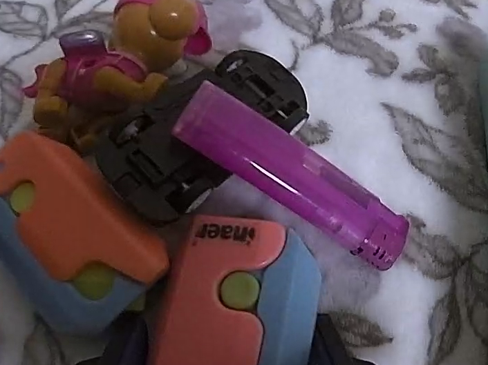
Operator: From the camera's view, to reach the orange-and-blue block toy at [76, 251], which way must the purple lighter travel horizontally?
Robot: left
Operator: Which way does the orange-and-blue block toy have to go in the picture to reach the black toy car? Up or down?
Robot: up
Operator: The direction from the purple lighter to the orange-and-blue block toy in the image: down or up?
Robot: down
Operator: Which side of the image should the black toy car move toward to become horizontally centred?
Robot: right
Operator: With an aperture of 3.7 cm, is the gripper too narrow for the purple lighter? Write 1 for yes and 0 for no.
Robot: 0
